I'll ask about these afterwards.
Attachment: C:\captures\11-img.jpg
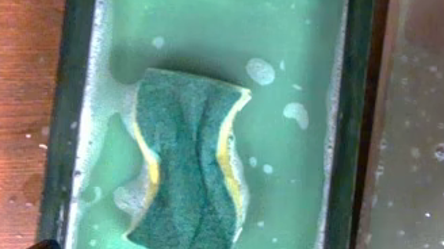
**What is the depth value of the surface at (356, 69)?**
29.7 cm

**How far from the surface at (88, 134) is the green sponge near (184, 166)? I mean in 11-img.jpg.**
7.2 cm

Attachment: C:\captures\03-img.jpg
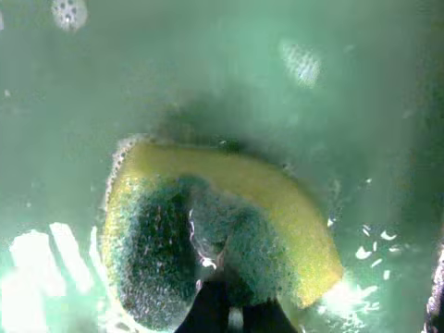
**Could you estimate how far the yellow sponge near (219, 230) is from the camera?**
8.3 cm

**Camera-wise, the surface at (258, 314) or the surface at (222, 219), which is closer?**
the surface at (258, 314)

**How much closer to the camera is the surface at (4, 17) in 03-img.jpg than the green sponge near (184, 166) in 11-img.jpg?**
19.9 cm

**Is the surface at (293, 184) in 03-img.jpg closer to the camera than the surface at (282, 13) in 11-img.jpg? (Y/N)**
Y

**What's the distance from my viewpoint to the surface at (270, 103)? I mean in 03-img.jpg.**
8.0 cm

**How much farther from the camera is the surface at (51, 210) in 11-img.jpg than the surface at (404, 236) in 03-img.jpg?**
20.6 cm

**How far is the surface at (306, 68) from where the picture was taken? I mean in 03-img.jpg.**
7.6 cm

